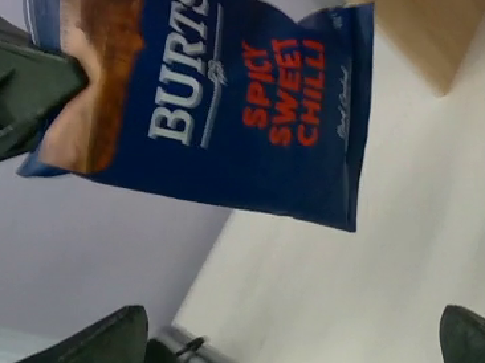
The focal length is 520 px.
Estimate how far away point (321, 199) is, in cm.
29.0
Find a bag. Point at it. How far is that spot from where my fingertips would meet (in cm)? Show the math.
Where the fingertips would meet: at (291, 314), depth ≈ 14.9 cm
Bag: at (217, 101), depth ≈ 25.0 cm
Ahead = object depth - fingertip depth = 25.0 - 14.9 = 10.1 cm
Right of the fingertips ≈ -3.7 cm
Down from the fingertips ≈ -8.9 cm
Distance = √(ahead² + right² + down²) = √(10.1² + (-3.7)² + (-8.9)²) = 14.0 cm
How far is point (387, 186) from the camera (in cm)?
63.6
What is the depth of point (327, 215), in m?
0.294
